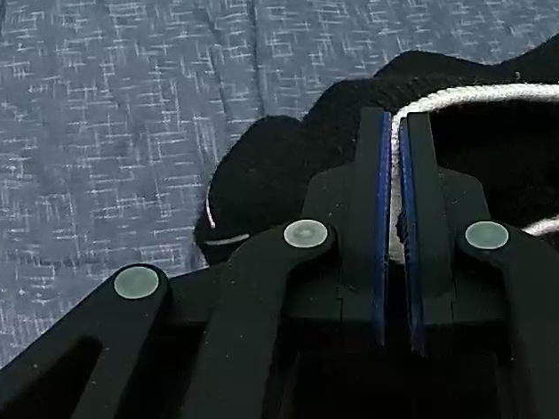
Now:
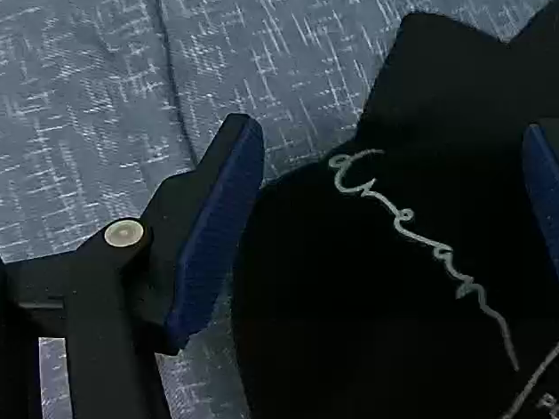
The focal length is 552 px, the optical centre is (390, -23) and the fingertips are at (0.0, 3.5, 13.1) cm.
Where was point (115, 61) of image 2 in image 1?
[218, 36]
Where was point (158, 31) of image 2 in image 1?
[251, 24]
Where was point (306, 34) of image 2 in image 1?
[347, 47]
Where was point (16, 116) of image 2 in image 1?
[141, 55]
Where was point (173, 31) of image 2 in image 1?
[261, 26]
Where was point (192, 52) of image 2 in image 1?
[271, 42]
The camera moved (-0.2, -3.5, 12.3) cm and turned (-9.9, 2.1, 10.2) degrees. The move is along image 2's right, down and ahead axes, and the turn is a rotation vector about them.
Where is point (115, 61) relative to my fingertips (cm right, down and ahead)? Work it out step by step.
Same point in image 1: (218, 36)
Lens distortion: large, but it has little effect on this depth
Corrected for the turn = (218, 36) rotated by (9.9, -2.1, -10.2) degrees = (202, -28)
Shift in y = -28 - 61 = -89 px
Pixels from centre = -28 - (-23) = -5 px
Depth = (focal length * move down - pixels from centre * move ahead) / shift = (552 * (-3.5) - (-5) * 12.3) / (-89) = (-1932 - (-61.5)) / (-89) = -1870.5 / (-89) = 21.0 cm
Right of the camera ~ -11.6 cm
Down from the camera ~ 3.6 cm
Offset = (right, down, depth) - fingertips = (-11.6, 3.6, 21.0) - (0.0, 3.5, 13.1) = (-11.6, 0.1, 7.9) cm
Between the fingers? no
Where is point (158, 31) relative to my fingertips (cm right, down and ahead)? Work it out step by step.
Same point in image 1: (251, 24)
Lens distortion: large, but it has little effect on this depth
Corrected for the turn = (251, 24) rotated by (9.9, -2.1, -10.2) degrees = (232, -45)
Shift in y = -45 - 31 = -76 px
Pixels from centre = -45 - (-23) = -22 px
Depth = (focal length * move down - pixels from centre * move ahead) / shift = (552 * (-3.5) - (-22) * 12.3) / (-76) = (-1932 - (-270.6)) / (-76) = -1661.4 / (-76) = 21.9 cm
Right of the camera ~ -9.8 cm
Down from the camera ~ 2.3 cm
Offset = (right, down, depth) - fingertips = (-9.8, 2.3, 21.9) - (0.0, 3.5, 13.1) = (-9.8, -1.2, 8.8) cm
Between the fingers? no
